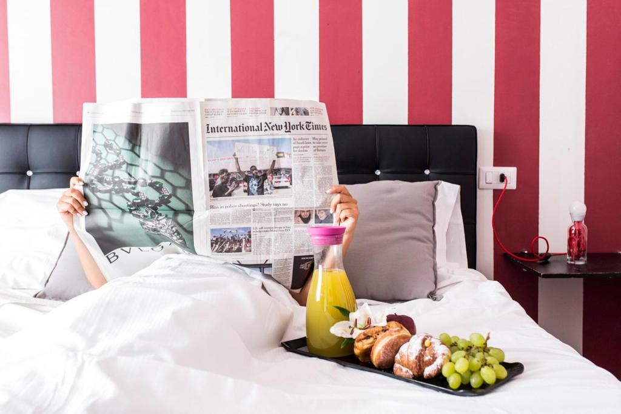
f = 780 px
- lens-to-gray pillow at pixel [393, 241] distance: 239 cm
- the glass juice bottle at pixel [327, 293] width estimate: 10 cm
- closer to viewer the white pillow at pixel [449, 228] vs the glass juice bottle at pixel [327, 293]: the glass juice bottle
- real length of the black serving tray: 49 cm
